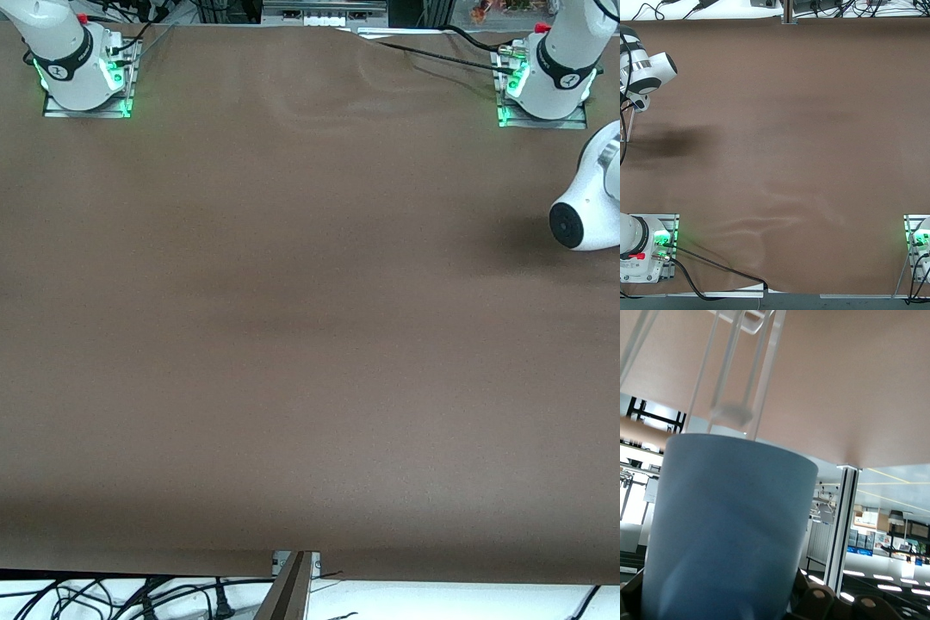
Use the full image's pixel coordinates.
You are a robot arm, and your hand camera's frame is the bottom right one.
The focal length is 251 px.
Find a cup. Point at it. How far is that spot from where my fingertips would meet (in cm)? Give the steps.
Where the fingertips would meet: pixel (724, 562), depth ≈ 16.4 cm
Cup: pixel (729, 529), depth ≈ 9.3 cm
Ahead = object depth - fingertip depth = 9.3 - 16.4 = -7.1 cm
Right of the fingertips ≈ 0.6 cm
Down from the fingertips ≈ -3.9 cm
Total distance = √(ahead² + right² + down²) = √((-7.1)² + 0.6² + (-3.9)²) = 8.1 cm
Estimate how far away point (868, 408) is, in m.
0.397
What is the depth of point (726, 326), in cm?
27.9
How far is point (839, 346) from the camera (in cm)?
27.6
